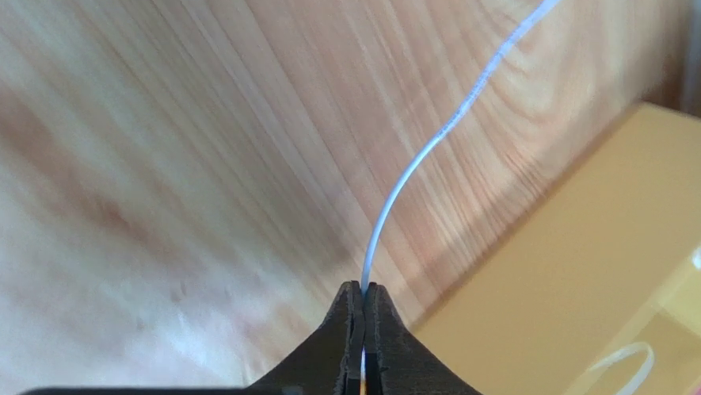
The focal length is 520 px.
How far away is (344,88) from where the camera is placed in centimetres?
13.2

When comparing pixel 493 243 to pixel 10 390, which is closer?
pixel 10 390

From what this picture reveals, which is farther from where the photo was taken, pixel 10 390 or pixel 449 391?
pixel 10 390

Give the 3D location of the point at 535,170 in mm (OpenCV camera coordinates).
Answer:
(72, -11, 199)

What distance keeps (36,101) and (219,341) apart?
0.079 metres

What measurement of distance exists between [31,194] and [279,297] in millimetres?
71

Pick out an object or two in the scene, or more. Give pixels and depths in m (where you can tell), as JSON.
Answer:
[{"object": "white cable", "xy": [406, 175]}, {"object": "yellow tray", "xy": [591, 253], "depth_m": 0.183}]

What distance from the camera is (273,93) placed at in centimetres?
12.1

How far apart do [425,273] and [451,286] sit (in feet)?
0.064

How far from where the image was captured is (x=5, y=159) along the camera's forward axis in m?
0.096

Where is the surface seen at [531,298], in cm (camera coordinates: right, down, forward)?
(6.6, 3.7, 18.3)

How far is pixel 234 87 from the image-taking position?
115 mm

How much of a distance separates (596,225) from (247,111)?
0.138 meters

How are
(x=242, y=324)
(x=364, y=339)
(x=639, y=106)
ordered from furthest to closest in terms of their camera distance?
1. (x=639, y=106)
2. (x=242, y=324)
3. (x=364, y=339)

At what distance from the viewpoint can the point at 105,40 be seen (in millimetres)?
97

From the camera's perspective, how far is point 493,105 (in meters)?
0.168

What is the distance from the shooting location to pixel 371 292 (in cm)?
13.4

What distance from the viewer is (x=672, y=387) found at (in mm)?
291
